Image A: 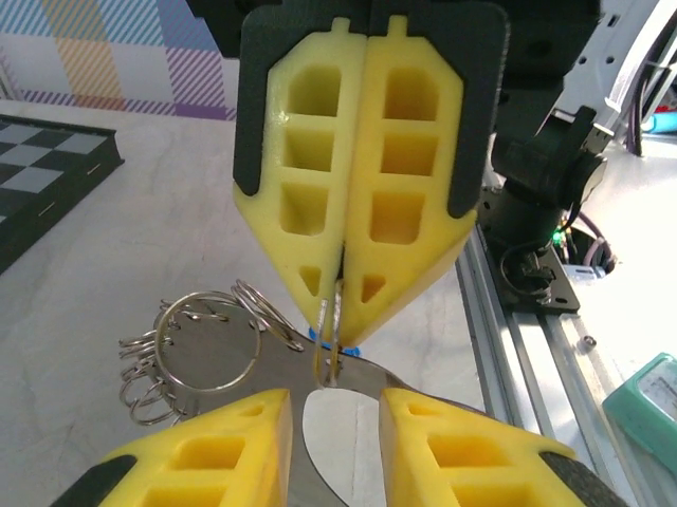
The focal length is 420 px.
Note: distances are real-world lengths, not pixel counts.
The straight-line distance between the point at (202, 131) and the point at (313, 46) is 562 millimetres.
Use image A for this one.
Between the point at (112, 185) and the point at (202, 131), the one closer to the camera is the point at (112, 185).
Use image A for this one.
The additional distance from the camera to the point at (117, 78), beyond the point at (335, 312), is 595 millimetres.
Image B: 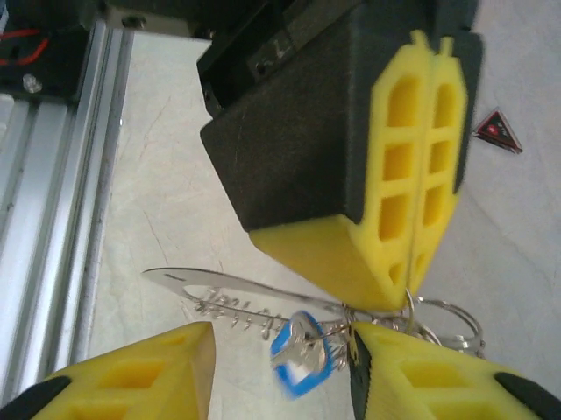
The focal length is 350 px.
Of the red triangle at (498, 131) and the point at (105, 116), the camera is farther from the red triangle at (498, 131).
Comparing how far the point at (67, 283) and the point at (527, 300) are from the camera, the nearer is the point at (67, 283).
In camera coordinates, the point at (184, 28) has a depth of 85 millimetres.
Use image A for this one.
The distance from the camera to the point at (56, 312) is 337 millimetres.
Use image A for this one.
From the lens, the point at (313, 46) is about 81 millimetres away.
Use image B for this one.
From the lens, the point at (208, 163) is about 317 millimetres away.
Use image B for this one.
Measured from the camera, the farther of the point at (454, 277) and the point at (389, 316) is the point at (454, 277).
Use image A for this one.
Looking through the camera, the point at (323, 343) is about 88 millimetres away.
